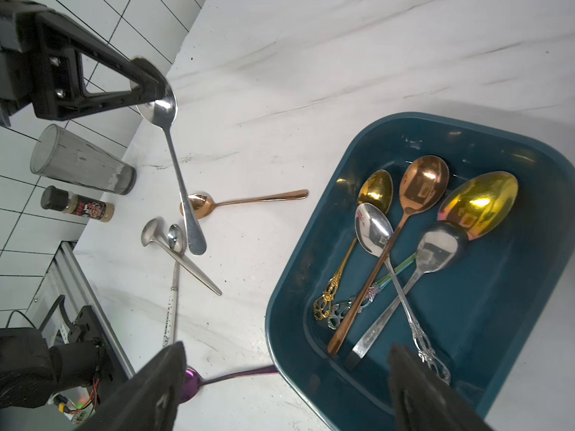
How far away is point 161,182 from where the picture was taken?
1.521 ft

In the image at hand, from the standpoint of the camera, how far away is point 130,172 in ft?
1.641

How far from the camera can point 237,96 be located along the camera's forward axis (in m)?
0.425

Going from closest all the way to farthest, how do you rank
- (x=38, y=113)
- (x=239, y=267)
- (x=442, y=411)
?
(x=442, y=411) < (x=38, y=113) < (x=239, y=267)

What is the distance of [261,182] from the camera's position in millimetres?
358

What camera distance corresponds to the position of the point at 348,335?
258 millimetres

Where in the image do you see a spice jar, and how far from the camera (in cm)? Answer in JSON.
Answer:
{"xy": [77, 206], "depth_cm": 46.1}

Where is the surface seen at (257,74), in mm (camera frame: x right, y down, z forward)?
(-50, -219, 415)

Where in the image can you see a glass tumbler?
[80,159]

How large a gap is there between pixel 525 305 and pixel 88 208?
24.65 inches

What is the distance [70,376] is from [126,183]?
0.311m

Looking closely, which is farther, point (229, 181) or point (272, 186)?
point (229, 181)

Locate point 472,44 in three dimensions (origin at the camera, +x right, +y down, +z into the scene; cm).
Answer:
(20.0, -17.3, 27.3)

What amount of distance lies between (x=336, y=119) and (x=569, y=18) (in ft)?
0.747

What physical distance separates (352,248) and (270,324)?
0.113m

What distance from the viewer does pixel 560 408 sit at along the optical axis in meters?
0.184

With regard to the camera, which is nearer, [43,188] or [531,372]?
[531,372]

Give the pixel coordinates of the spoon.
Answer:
(179, 174)

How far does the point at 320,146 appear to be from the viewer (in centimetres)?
32.9

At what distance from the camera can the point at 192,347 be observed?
34.5 centimetres
